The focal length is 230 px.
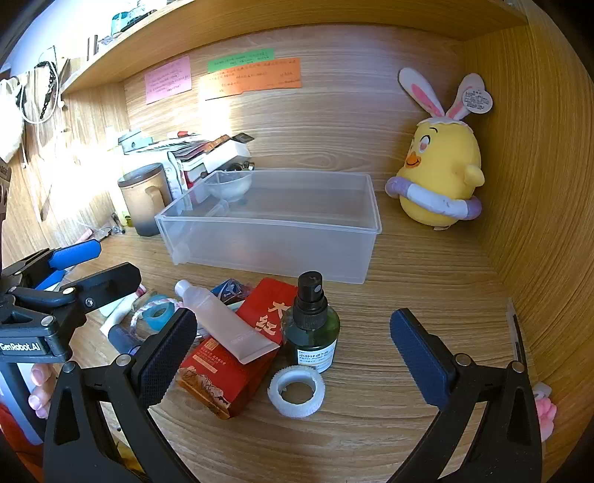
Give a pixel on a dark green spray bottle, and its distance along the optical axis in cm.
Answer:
(311, 327), 13.7 cm

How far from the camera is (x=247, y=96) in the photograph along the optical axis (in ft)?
1.24

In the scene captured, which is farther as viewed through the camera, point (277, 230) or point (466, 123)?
point (466, 123)

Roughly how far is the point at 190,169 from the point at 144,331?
12.08 inches

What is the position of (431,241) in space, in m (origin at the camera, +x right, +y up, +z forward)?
(0.208, 0.008, 0.299)

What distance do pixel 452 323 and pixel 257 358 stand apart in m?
0.19

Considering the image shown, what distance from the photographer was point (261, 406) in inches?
5.70

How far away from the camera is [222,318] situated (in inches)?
7.20

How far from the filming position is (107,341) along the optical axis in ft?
0.60

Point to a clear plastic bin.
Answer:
(271, 223)

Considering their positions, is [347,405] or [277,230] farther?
[277,230]

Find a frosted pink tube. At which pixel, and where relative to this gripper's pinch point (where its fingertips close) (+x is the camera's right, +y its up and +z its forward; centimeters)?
[223, 321], offset (-5.9, -2.6, 4.9)

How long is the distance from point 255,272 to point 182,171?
263mm

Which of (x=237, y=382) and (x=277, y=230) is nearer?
(x=237, y=382)

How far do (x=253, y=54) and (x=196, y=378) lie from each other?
19.62 inches

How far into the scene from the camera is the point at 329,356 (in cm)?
15.1

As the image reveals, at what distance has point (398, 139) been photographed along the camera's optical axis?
0.37 meters

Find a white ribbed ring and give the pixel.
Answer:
(296, 390)

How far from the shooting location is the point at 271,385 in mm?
138

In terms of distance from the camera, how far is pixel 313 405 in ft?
0.42

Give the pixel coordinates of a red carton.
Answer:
(238, 357)

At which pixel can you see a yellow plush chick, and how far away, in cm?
(440,175), 25.1 cm

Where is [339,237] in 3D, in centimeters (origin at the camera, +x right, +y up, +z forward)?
(4.3, 0.9, 21.0)
